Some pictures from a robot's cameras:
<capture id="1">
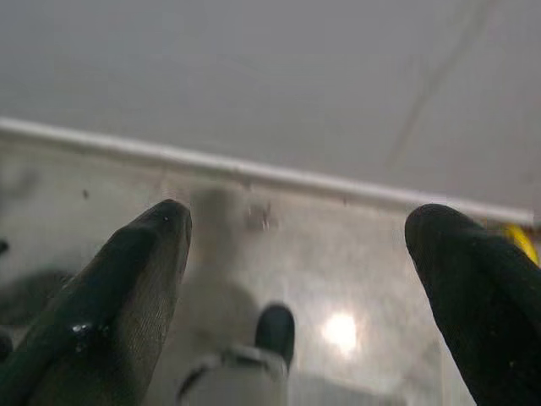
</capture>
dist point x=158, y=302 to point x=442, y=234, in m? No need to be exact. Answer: It comes to 0.07m.
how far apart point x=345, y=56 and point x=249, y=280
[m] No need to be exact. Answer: Approximately 0.47m.
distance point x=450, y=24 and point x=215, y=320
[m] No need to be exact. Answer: 0.58m
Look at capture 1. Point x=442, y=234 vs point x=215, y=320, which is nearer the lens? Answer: Point x=442, y=234 is the nearer one.
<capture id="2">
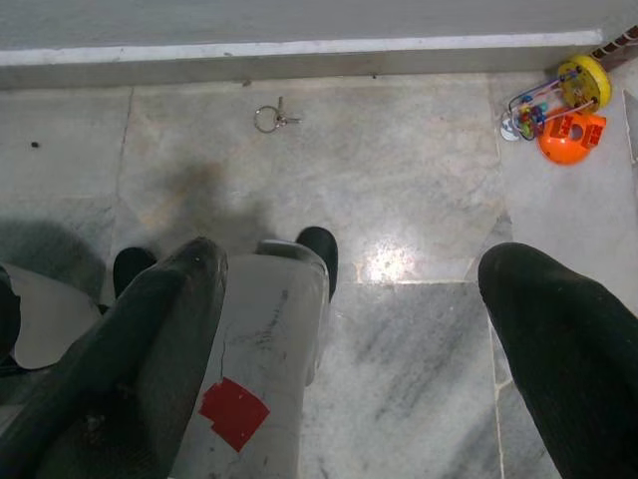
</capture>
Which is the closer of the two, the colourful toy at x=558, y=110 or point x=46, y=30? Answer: Point x=46, y=30 sits closer.
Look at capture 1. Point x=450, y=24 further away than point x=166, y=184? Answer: No
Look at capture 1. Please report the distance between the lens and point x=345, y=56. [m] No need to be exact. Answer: I'd estimate 0.30m.
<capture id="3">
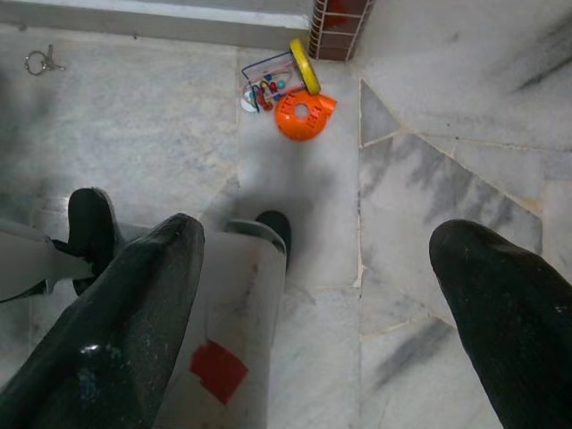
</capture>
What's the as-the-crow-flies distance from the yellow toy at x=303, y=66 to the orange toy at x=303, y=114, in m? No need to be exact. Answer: Estimated: 0.09m.
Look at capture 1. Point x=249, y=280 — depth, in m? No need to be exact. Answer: It's roughly 0.66m from the lens.
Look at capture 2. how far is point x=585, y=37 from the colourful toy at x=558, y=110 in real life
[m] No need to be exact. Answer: Approximately 0.11m.
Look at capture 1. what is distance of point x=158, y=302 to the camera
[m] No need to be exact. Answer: The camera is 0.08m from point x=158, y=302.
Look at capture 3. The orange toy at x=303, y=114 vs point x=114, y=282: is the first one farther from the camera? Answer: Yes
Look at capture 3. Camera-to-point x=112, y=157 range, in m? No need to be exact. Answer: Roughly 0.63m from the viewpoint.
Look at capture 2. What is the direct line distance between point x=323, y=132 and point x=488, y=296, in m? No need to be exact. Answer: Just about 0.56m.
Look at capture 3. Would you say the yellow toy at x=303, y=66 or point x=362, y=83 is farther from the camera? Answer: I'd go with point x=362, y=83.
